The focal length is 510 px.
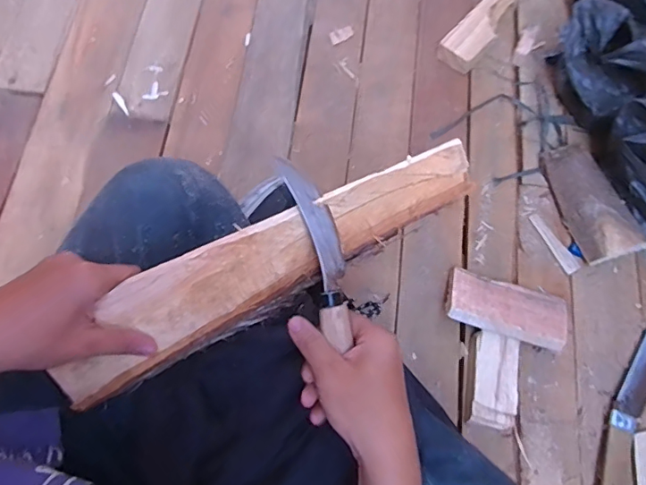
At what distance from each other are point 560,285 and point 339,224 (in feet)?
1.365

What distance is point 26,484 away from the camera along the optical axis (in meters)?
0.327

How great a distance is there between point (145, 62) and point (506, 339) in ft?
2.187

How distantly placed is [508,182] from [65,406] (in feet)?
2.050

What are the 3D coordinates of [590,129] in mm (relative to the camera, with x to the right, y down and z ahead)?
(405, -172, 766)

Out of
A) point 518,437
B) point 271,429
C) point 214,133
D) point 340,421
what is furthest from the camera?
point 214,133

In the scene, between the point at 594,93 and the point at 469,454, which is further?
the point at 594,93

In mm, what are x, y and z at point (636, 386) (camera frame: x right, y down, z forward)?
(392, 179, 630)

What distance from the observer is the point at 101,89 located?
78.2 centimetres

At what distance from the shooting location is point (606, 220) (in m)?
0.688

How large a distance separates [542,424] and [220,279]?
1.498 ft

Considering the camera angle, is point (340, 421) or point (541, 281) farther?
point (541, 281)

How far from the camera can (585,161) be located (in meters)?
0.731

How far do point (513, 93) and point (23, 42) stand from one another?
777 millimetres

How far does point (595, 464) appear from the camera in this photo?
0.598 m

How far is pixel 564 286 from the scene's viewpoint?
2.232 feet

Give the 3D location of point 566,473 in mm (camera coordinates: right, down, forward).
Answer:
(288, 273, 598)

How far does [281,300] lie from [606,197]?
0.523 m

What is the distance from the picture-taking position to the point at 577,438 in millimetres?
613

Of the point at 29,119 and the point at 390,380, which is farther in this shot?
the point at 29,119

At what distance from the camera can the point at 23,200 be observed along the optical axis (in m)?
0.712

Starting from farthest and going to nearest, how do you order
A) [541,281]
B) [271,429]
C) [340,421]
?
[541,281], [271,429], [340,421]

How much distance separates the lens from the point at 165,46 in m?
0.803
